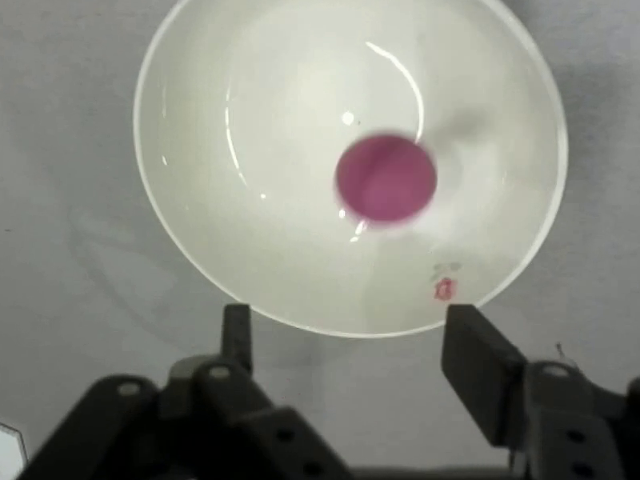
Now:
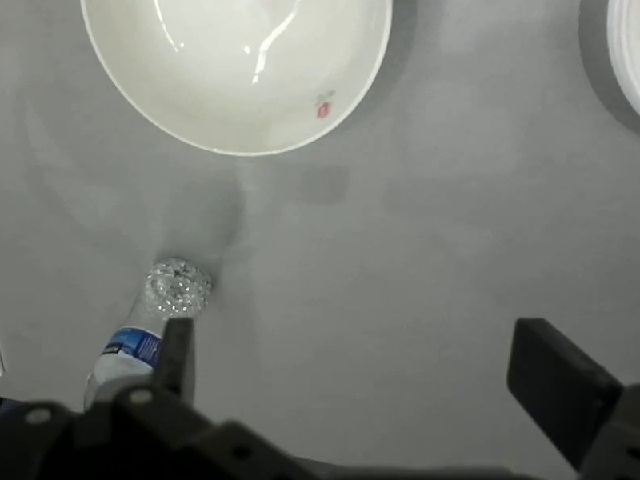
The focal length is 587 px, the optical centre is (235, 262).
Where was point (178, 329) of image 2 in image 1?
on the gripper
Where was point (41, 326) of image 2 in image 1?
hidden
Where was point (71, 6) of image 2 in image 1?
[130, 131]
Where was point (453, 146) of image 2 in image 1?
[608, 325]
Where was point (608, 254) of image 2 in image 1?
out of view
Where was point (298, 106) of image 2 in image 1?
[408, 276]
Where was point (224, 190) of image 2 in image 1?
[297, 341]
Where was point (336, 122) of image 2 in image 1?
hidden
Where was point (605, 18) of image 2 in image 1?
out of view
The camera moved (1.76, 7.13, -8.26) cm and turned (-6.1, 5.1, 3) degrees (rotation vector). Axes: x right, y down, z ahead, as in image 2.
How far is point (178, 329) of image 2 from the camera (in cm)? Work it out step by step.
Match in image 1: it moves with the camera, so can't triangulate
Estimated depth ≈ 14.7 cm
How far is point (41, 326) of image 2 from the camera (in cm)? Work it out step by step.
Match in image 1: hidden, so can't triangulate
Estimated depth ≈ 70.9 cm
